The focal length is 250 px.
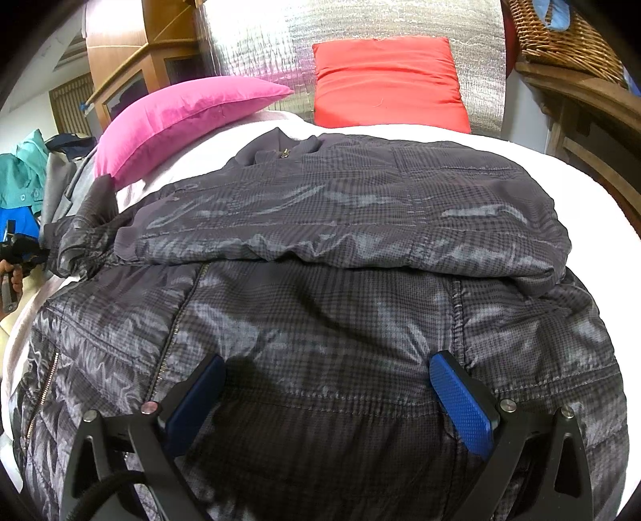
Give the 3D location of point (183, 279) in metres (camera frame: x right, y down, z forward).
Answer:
(-0.088, -0.002, 0.136)

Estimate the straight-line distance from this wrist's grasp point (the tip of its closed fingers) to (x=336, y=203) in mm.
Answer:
80

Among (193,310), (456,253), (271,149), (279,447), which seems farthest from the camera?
(271,149)

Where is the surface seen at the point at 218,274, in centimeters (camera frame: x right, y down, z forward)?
(-6.0, -0.4, 13.1)

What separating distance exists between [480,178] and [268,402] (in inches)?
7.58

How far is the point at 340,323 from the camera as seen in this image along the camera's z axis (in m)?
0.097

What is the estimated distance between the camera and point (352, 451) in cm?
6.4

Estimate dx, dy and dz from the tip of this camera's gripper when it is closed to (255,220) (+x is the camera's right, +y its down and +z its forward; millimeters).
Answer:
(-41, -72, 6)

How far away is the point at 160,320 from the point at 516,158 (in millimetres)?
486

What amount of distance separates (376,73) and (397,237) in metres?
0.598

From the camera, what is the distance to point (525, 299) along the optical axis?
0.081m

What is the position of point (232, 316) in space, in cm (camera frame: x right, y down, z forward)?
(-4.3, 1.6, 10.8)

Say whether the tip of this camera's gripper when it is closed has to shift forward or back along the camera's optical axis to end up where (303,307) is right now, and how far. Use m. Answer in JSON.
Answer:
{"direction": "back", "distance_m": 0.024}

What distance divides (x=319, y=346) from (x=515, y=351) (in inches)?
3.04

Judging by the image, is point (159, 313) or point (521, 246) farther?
point (159, 313)

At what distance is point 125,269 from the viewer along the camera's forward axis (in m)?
0.165

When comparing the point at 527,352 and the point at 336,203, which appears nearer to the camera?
the point at 527,352

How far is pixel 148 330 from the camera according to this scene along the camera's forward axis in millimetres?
111

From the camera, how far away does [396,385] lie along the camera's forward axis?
79 mm

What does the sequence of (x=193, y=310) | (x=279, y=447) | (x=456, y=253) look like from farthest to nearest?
(x=193, y=310), (x=456, y=253), (x=279, y=447)

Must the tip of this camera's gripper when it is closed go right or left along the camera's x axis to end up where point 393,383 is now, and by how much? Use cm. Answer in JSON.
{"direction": "right", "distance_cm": 2.3}

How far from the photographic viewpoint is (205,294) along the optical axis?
4.81 inches

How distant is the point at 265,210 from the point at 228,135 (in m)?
0.324

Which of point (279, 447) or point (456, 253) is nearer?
point (279, 447)

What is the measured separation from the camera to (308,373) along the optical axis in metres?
0.084

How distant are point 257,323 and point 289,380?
3.1 cm

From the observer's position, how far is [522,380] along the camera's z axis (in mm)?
63
